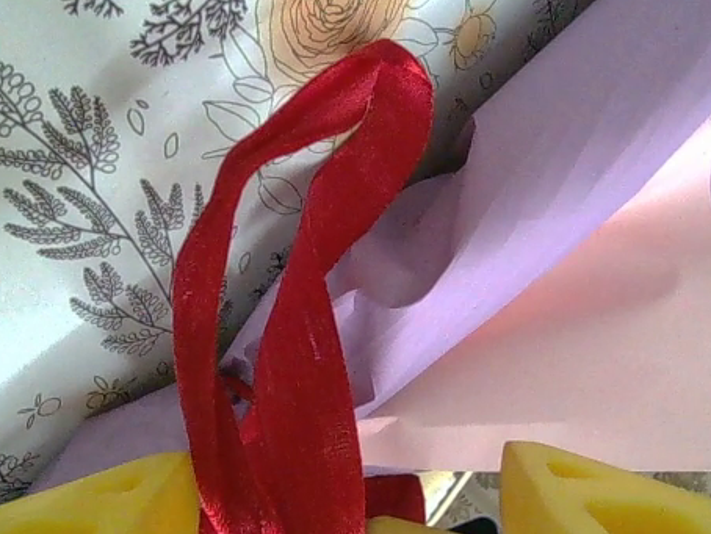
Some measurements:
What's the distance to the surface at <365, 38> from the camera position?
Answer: Close to 13.8 centimeters.
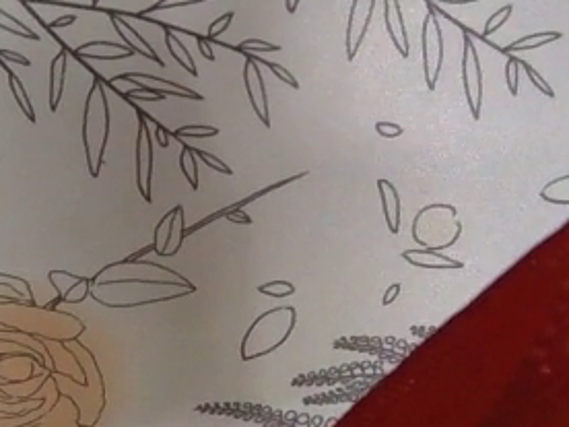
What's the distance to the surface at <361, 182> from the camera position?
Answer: Close to 9.2 centimeters.
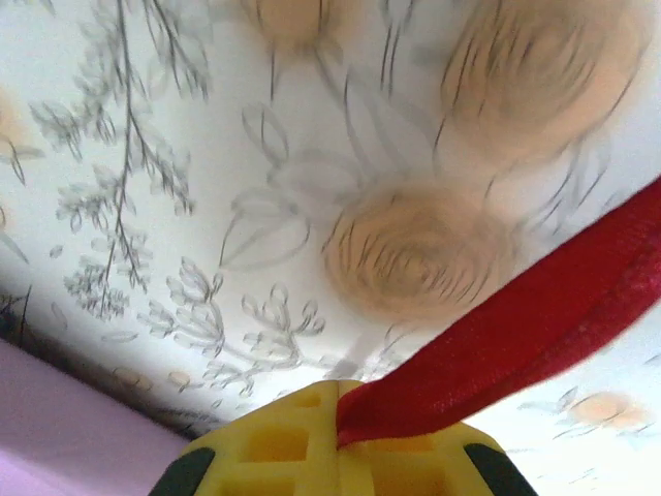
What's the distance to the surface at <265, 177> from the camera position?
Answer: Close to 7.8 centimeters.
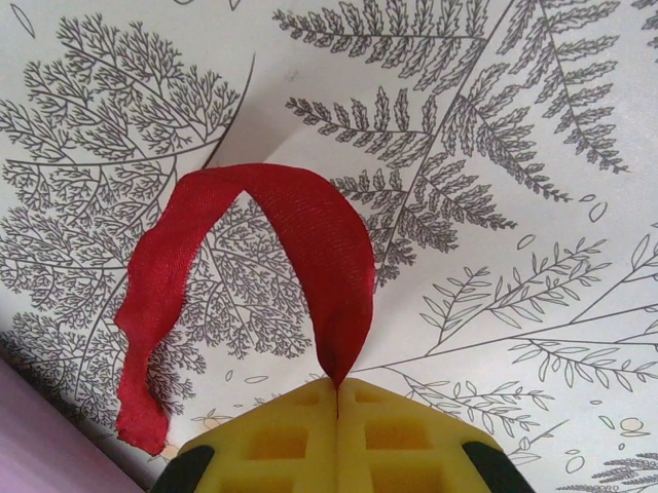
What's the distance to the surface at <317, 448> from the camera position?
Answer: Close to 6.3 centimeters.
